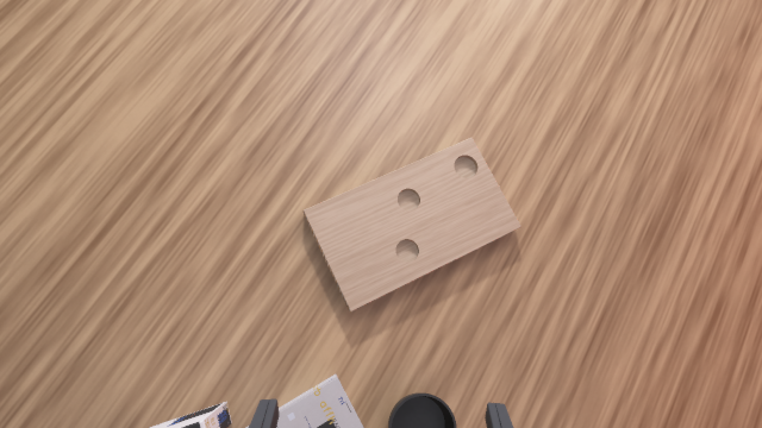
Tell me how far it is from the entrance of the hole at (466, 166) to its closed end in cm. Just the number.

0.4

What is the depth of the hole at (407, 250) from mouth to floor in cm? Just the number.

0.4

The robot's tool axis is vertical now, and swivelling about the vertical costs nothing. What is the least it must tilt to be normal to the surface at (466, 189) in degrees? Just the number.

0

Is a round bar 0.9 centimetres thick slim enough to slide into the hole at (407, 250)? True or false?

true

